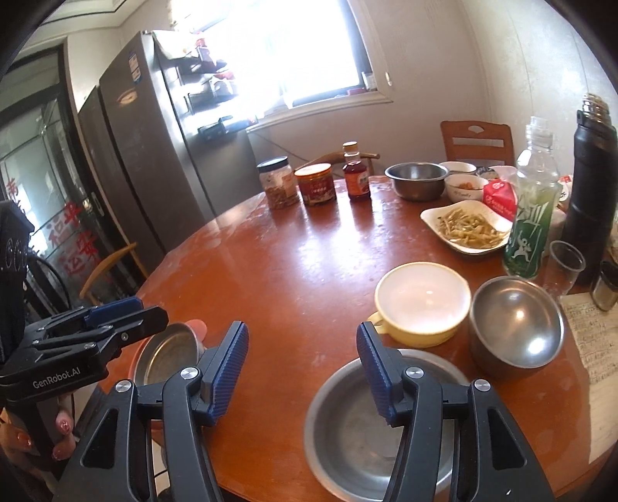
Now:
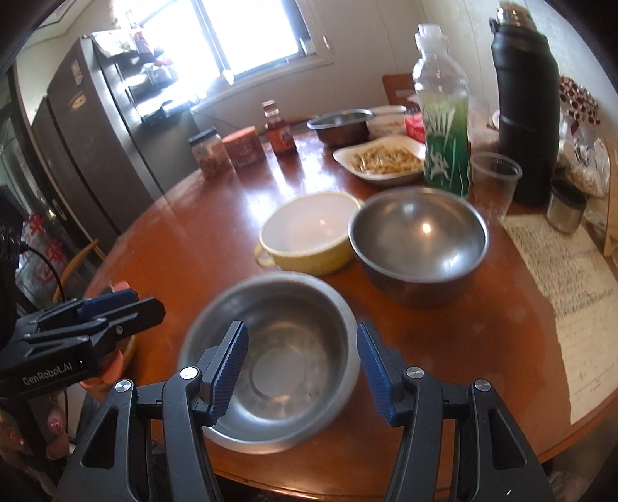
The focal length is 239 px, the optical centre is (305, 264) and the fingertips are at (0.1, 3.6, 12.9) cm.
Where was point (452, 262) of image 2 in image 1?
[534, 347]
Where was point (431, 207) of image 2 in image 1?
[527, 299]
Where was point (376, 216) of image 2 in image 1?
[483, 298]
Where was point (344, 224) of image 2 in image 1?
[450, 300]
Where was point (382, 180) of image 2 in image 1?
[470, 252]
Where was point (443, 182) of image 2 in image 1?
[522, 262]
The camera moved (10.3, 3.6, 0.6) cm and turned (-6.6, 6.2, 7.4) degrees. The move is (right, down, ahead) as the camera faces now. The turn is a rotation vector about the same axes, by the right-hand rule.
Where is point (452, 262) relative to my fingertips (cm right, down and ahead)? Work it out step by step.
In image 1: (534, 347)
Lens distortion: too large to triangulate
Estimated depth ≈ 17.6 cm
Right of the camera ≈ 12.6 cm
Down from the camera ≈ -0.1 cm
Offset = (right, down, depth) − fingertips = (12.6, -0.1, 17.6) − (0.1, 3.6, 12.9) = (12.5, -3.7, 4.7) cm
Between the fingers? no
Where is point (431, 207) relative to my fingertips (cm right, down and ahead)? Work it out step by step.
In image 1: (527, 299)
Lens distortion: too large to triangulate
Estimated depth ≈ 19.9 cm
Right of the camera ≈ 12.0 cm
Down from the camera ≈ -5.3 cm
Offset = (right, down, depth) − fingertips = (12.0, -5.3, 19.9) − (0.1, 3.6, 12.9) = (11.9, -8.9, 7.0) cm
Between the fingers? no
